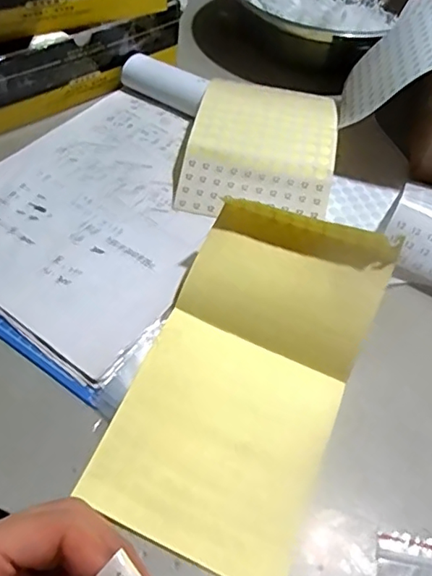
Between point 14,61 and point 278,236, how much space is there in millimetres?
278

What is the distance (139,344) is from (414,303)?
0.209 meters

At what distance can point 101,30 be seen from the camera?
0.491m

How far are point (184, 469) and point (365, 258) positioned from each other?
175 mm

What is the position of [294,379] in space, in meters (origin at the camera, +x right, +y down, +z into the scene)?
(0.051, 0.059, 0.366)

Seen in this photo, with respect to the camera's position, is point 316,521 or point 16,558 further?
point 316,521

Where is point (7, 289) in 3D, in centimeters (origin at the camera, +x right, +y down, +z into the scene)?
(-15.0, 0.1, 38.8)

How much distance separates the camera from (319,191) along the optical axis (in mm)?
451

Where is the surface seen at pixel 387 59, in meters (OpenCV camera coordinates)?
(0.157, -0.210, 0.501)

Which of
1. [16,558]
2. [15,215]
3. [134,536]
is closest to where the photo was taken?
[16,558]

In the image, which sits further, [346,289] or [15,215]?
[15,215]

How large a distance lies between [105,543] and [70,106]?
408mm

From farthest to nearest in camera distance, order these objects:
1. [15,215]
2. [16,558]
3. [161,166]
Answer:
[161,166] → [15,215] → [16,558]

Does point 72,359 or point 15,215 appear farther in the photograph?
point 15,215

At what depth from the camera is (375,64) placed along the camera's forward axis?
521mm

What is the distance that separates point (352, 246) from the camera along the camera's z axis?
0.368 meters

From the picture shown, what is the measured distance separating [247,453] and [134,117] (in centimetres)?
33.1

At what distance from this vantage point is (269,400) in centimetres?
35.7

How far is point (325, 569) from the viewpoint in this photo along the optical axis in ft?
1.016

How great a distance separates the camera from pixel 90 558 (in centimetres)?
25.1

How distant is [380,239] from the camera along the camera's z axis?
361 millimetres

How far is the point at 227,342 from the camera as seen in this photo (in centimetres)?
37.3

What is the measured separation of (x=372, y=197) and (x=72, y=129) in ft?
0.931
